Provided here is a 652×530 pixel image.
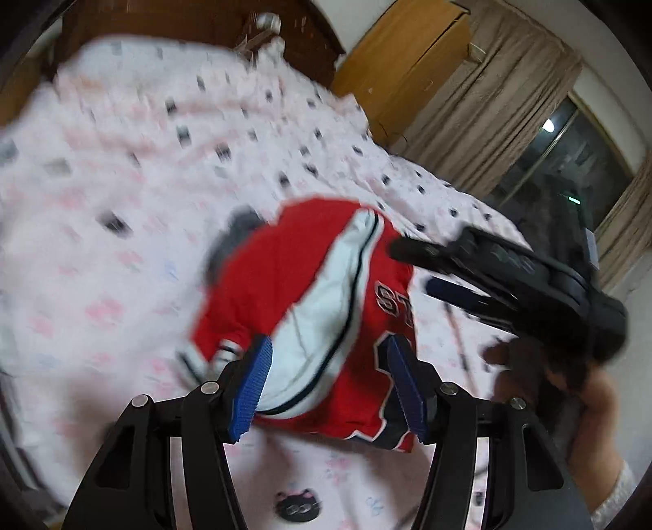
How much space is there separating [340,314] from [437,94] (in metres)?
2.083

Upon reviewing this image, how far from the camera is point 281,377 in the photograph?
123 millimetres

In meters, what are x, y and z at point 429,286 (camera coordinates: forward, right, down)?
(0.224, 0.098, 0.011)

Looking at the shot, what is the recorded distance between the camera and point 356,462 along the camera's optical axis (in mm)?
157

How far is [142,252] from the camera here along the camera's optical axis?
0.160 m

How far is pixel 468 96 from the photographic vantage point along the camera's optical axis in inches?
50.78

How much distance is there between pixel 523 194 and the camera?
1.444 m

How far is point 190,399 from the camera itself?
6.6 centimetres

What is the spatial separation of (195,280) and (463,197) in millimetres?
847

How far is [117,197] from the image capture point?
165 mm

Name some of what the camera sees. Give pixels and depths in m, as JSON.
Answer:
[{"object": "bed", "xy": [122, 203], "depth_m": 0.168}, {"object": "jersey", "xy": [301, 285], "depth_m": 0.162}]

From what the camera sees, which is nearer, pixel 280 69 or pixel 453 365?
pixel 453 365

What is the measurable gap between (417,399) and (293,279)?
0.110 metres

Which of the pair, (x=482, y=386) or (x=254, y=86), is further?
(x=254, y=86)

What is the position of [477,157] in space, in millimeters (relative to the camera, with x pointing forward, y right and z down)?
(1470, 1130, -876)

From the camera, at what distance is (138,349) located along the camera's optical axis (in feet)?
0.396

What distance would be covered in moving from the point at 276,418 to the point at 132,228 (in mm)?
188
